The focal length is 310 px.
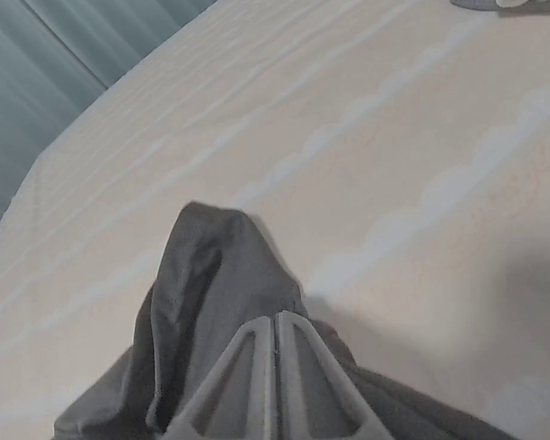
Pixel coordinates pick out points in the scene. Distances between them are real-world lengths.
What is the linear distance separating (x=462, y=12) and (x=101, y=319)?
12.94 inches

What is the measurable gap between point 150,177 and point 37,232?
280 millimetres

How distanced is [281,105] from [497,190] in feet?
0.526

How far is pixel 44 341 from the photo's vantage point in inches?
8.67

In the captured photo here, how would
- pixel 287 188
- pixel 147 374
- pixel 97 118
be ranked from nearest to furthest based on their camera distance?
pixel 147 374 < pixel 287 188 < pixel 97 118

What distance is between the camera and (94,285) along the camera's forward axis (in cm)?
22.3

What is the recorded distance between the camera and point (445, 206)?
11.5 centimetres

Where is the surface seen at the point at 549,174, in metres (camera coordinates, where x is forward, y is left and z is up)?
(0.094, -0.105, 0.012)

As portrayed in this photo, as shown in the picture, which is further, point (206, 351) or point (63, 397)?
point (63, 397)

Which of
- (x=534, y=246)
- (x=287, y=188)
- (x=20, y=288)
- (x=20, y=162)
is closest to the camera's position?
(x=534, y=246)

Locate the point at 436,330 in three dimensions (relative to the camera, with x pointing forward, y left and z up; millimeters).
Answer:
(96, -53, -38)

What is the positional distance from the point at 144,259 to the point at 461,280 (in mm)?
187

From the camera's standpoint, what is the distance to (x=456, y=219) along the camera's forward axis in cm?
11.0

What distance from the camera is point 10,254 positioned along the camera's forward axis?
43.4 centimetres

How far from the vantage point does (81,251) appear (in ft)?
0.891

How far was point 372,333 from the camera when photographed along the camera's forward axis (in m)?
0.107

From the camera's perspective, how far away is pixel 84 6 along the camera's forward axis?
0.897 meters

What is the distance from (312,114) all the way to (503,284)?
0.484 feet

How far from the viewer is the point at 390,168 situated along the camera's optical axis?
0.456 ft

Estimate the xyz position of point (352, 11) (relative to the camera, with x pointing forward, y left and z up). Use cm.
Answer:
(24.7, -7.7, 19.6)

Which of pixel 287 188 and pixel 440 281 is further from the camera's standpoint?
pixel 287 188

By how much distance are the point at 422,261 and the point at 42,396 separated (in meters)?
0.262

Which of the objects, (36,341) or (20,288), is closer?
(36,341)
